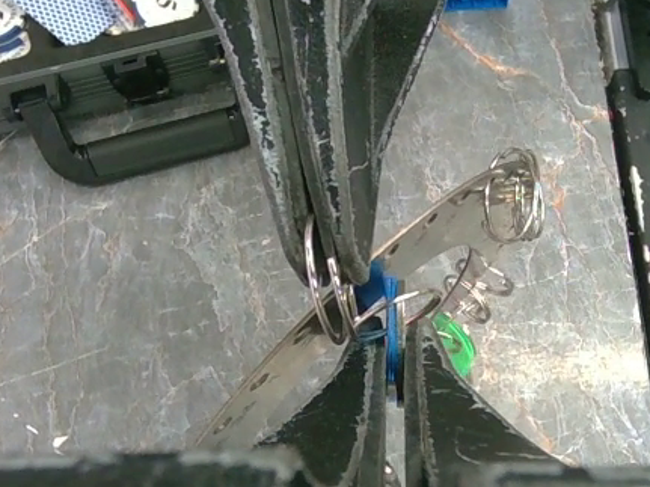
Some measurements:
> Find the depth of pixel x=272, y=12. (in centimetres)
10.3
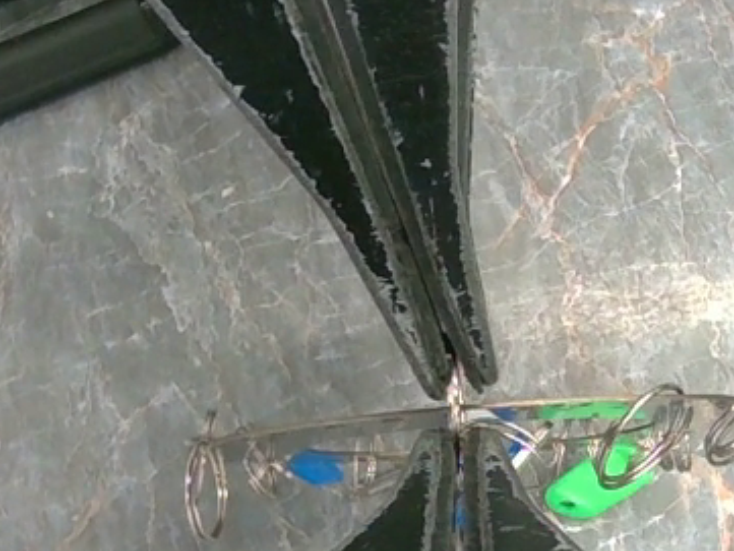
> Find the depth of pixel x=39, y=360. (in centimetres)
36.6
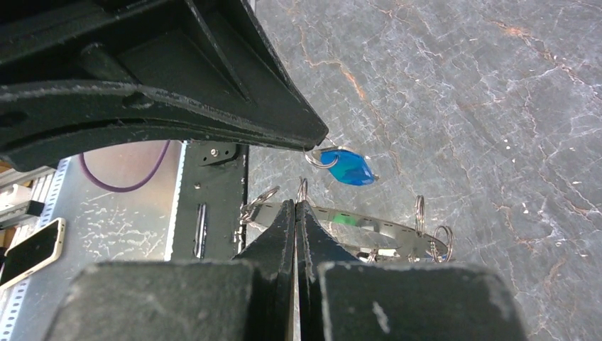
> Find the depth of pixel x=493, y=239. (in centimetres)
25.9
